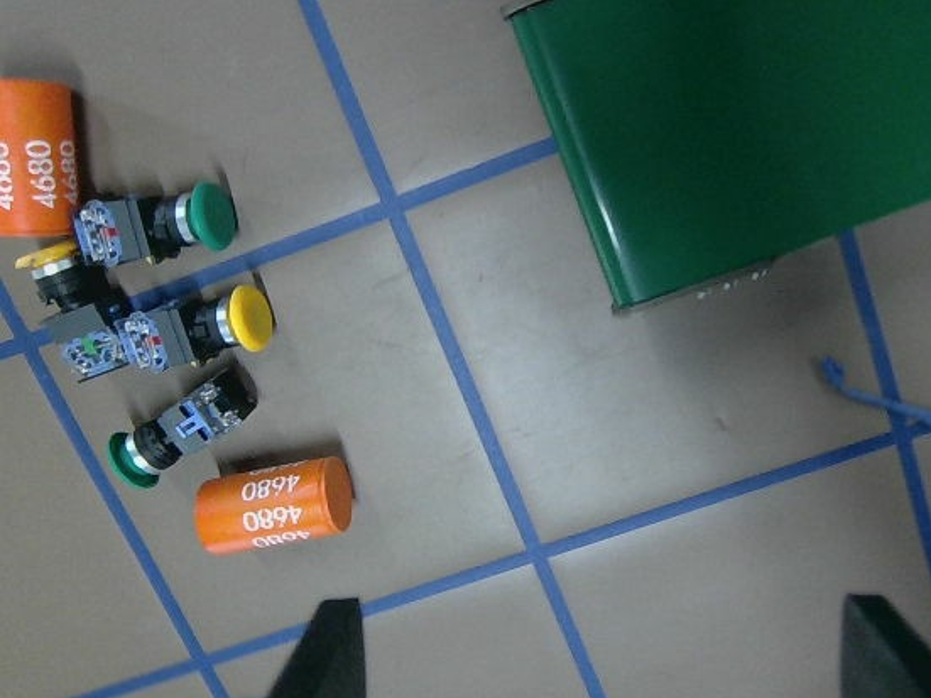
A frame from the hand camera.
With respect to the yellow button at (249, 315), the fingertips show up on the right side of the frame.
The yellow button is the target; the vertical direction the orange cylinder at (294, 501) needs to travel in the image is up.
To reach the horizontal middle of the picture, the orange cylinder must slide right.
